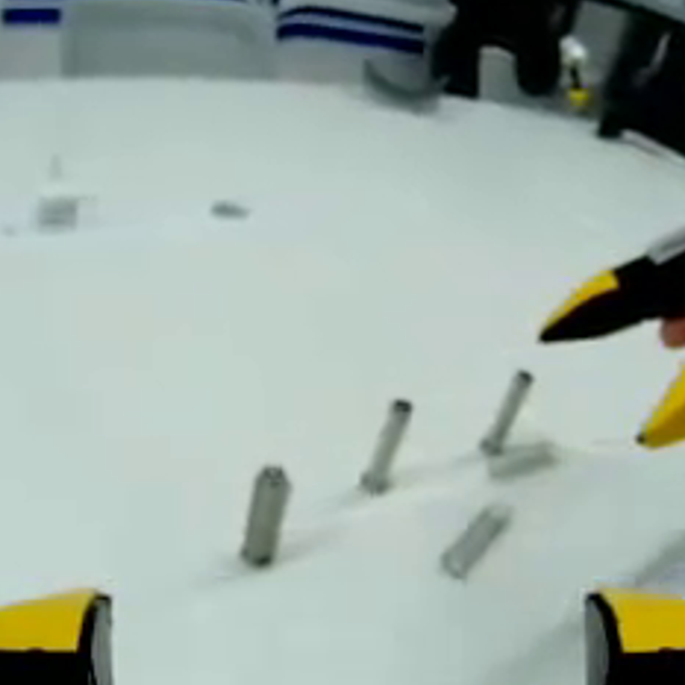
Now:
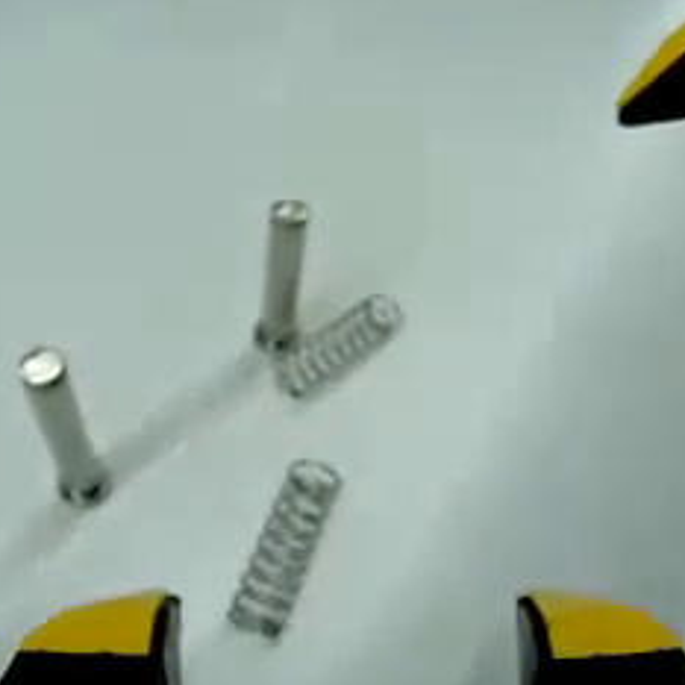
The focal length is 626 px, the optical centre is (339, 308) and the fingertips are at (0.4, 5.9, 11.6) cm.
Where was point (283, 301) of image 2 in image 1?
[502, 427]
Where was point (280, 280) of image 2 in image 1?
[505, 415]
